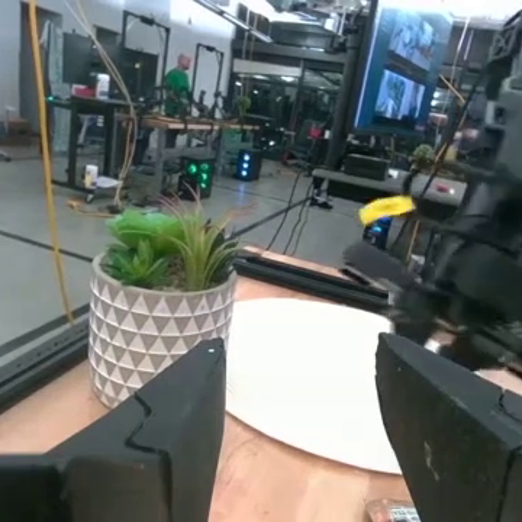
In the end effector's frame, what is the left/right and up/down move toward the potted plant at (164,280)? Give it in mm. Left 88 millimeters, then down 95 millimeters
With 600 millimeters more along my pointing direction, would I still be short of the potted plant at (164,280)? No
